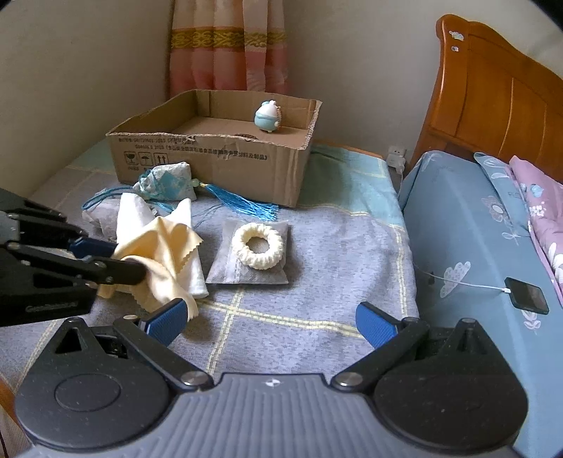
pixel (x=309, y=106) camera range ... 0.429m
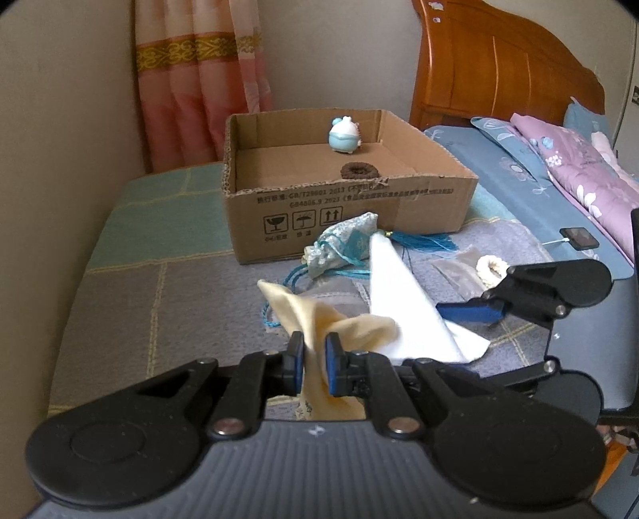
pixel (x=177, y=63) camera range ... 0.473m
